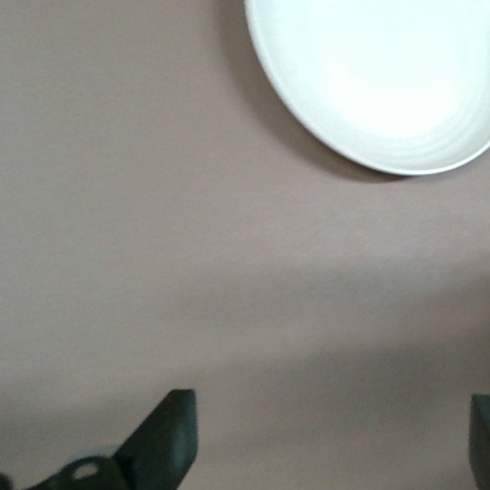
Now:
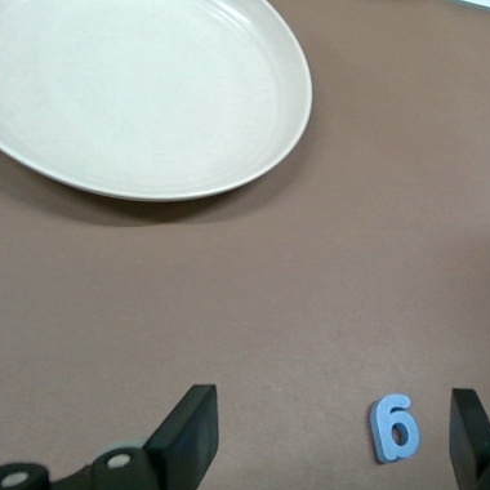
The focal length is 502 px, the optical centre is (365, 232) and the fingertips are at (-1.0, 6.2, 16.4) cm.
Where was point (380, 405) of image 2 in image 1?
out of view
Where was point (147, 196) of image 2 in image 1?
[386, 169]
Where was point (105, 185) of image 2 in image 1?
[355, 148]
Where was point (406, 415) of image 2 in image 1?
out of view
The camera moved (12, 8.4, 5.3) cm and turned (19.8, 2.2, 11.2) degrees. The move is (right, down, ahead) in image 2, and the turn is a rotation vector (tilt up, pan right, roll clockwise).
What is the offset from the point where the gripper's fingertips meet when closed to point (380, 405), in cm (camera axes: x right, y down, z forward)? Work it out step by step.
Same point in image 1: out of view, so can't triangulate
Estimated depth ~ 26.8 cm
Right of the camera = (x - centre x) * depth / focal length = (380 - 365) * 26.8 / 502 = 0.8 cm
Down from the camera = (y - centre y) * depth / focal length = (405 - 232) * 26.8 / 502 = 9.2 cm
Offset = (right, down, depth) - fingertips = (0.8, 9.2, 26.8) - (-1.0, 6.2, 16.4) = (1.8, 3.0, 10.4) cm
Would the fingertips close on that exact spot? no
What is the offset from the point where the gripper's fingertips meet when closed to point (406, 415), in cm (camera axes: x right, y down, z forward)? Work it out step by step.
Same point in image 1: out of view, so can't triangulate
Estimated depth ~ 27.1 cm
Right of the camera = (x - centre x) * depth / focal length = (406 - 365) * 27.1 / 502 = 2.2 cm
Down from the camera = (y - centre y) * depth / focal length = (415 - 232) * 27.1 / 502 = 9.9 cm
Offset = (right, down, depth) - fingertips = (2.2, 9.9, 27.1) - (-1.0, 6.2, 16.4) = (3.2, 3.7, 10.7) cm
Would the fingertips close on that exact spot? no
